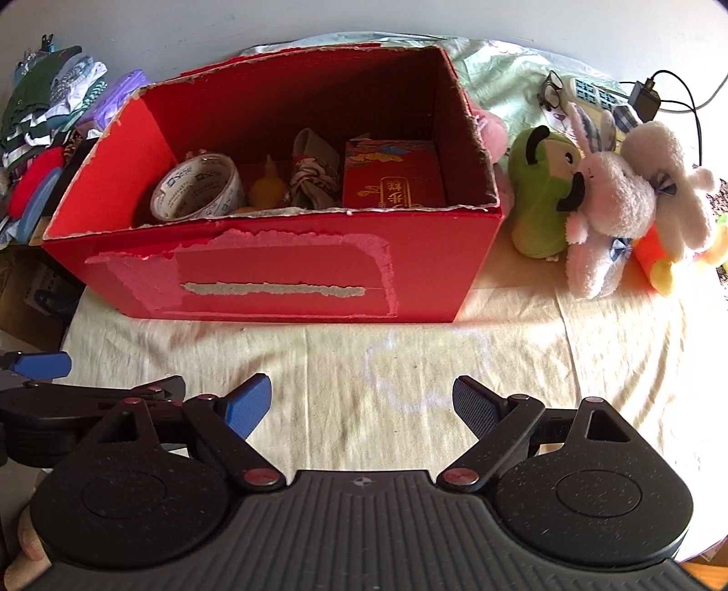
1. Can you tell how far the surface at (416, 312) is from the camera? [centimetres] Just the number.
23.7
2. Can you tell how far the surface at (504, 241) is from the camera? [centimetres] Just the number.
27.8
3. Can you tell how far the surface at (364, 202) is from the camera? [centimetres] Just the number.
24.5
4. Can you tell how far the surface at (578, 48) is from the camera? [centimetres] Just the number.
45.2
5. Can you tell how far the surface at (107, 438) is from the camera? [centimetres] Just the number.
6.2
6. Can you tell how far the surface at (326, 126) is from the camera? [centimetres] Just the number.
32.0
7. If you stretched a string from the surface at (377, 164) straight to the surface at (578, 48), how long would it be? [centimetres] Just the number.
61.3
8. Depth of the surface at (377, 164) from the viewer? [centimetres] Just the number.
26.5
